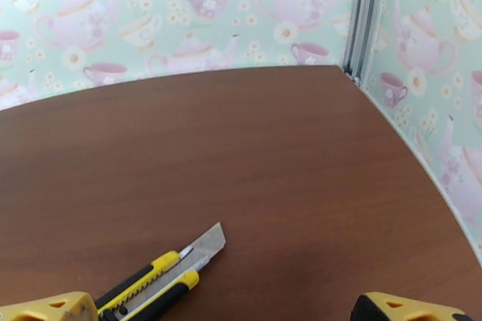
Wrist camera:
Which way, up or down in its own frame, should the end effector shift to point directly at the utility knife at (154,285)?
Move the gripper down.
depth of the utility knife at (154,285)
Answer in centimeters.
Approximately 17.7 cm.
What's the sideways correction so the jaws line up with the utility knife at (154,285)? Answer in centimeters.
Around 5.1 cm left.
